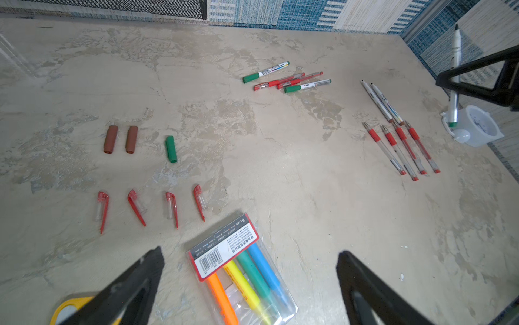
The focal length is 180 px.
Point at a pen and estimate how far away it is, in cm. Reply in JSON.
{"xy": [399, 120], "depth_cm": 46.3}
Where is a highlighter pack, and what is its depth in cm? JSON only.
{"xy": [249, 298], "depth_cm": 23.2}
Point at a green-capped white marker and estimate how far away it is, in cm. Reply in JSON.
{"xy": [255, 76], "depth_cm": 40.6}
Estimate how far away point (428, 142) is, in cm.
46.6
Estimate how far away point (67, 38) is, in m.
0.348
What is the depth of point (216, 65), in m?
0.406
